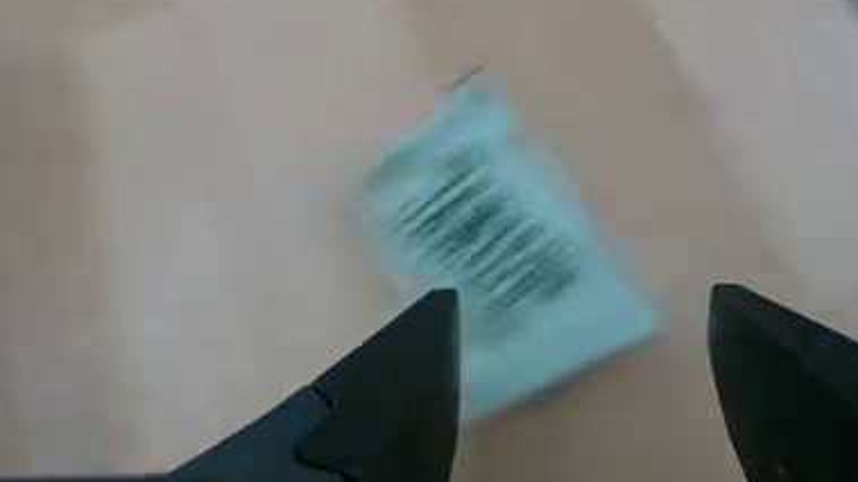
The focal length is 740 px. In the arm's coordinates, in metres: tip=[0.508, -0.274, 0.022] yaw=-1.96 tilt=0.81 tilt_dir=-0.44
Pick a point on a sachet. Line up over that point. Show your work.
Sachet: pixel (503, 247)
Where the gripper would land: (576, 321)
Error right in the picture ≈ -0.011 m
Error up in the picture ≈ 0.012 m
Picture right, in the arm's axes = (cos(yaw), sin(yaw)) = (cos(-1.96), sin(-1.96)) = (-0.379, -0.925)
Picture up, in the arm's axes = (-sin(yaw), cos(yaw)) = (0.925, -0.379)
Move = error right * picture right + error up * picture up = -0.011 * (-0.379, -0.925) + 0.012 * (0.925, -0.379) = (0.015, 0.006) m
Target = tip + move = (0.508, -0.274) + (0.015, 0.006) = (0.523, -0.268) m
Length of the move = sqrt(0.015^2 + 0.006^2) = 0.016 m
Lined up before moving (within 0.02 m)? 0.016 < 0.02, so yes
